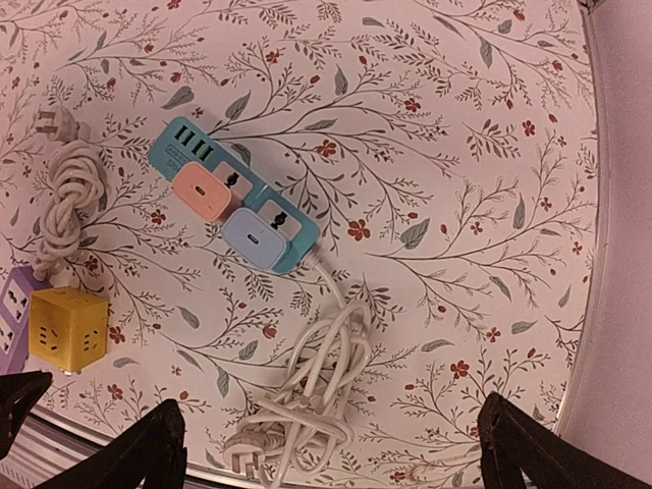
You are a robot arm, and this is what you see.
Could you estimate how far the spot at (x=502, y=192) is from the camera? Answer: 300 millimeters
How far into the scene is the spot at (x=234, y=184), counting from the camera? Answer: 262 millimeters
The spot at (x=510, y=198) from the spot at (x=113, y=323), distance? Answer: 401 millimeters
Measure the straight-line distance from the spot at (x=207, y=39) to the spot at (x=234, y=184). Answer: 168 millimeters
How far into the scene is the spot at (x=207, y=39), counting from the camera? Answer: 293 millimeters
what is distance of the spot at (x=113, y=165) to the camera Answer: 289 millimeters
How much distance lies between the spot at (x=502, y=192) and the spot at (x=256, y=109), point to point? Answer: 241 millimeters
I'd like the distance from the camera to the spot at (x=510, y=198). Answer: 301 millimeters
